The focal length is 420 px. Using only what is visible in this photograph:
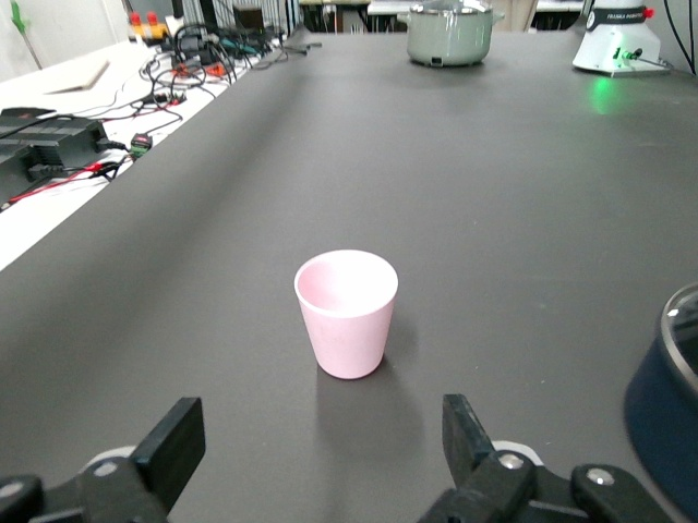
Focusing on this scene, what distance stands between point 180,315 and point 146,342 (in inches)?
1.56

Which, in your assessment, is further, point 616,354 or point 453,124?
point 453,124

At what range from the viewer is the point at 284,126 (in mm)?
835

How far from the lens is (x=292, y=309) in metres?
0.407

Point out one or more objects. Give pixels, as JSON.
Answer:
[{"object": "cup", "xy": [348, 314]}]

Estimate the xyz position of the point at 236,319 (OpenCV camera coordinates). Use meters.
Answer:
(-0.110, 0.051, 0.397)

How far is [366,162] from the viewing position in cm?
68.1

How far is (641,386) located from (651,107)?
2.717ft

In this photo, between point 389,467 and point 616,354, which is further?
point 616,354

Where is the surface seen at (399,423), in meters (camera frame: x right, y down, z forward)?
(0.034, 0.114, 0.306)

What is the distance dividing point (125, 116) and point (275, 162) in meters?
0.483

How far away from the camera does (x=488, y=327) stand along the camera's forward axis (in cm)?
38.0

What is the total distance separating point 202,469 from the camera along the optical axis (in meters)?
0.282

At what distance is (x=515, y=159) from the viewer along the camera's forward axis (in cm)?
67.8

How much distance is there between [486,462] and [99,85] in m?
1.413

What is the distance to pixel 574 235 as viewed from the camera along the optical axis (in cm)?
49.5

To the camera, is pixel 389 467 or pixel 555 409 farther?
pixel 555 409

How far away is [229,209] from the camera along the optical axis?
22.39 inches
